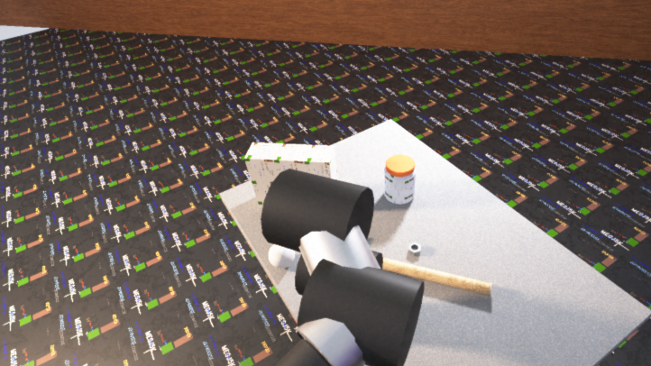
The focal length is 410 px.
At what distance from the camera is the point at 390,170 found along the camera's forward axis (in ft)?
3.127

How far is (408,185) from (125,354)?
1.303 meters

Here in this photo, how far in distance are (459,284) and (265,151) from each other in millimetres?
513

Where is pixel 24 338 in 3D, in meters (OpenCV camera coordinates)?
(-1.185, 0.617, 1.690)

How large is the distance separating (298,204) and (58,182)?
94.72 inches

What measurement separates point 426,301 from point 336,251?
40.3cm

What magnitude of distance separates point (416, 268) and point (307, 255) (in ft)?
1.310

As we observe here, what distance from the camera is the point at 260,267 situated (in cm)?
182.2

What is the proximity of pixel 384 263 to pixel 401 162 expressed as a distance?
9.89 inches

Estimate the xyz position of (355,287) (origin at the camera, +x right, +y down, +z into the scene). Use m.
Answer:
(0.034, 0.115, 0.448)

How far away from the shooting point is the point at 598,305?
0.758 meters

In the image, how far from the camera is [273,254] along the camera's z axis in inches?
34.47

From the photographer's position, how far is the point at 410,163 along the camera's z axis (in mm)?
963

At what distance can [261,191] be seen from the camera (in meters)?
1.013

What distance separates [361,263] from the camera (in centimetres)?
47.9

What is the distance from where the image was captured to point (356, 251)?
1.607 ft

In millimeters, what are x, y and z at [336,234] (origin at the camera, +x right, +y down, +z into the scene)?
(14, 63, 499)

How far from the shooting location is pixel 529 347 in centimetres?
71.4
